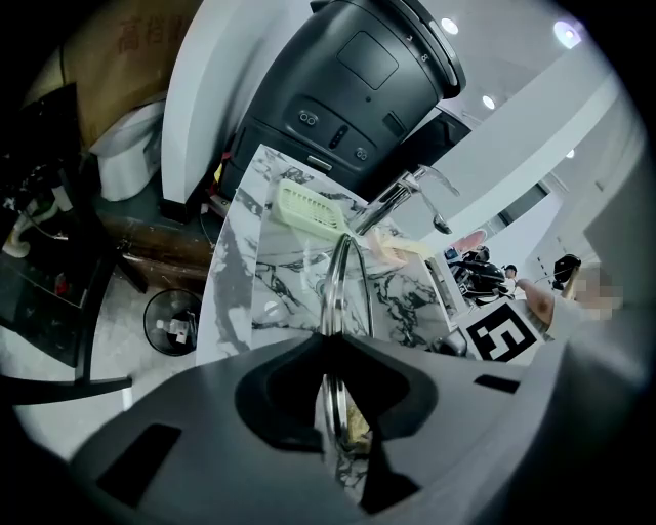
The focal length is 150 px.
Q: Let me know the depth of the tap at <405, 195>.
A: 0.233 m
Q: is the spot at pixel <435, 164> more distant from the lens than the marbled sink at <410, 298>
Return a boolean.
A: True
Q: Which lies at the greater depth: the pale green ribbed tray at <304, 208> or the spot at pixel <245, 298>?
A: The pale green ribbed tray at <304, 208>
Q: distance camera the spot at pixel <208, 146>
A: 0.451 m
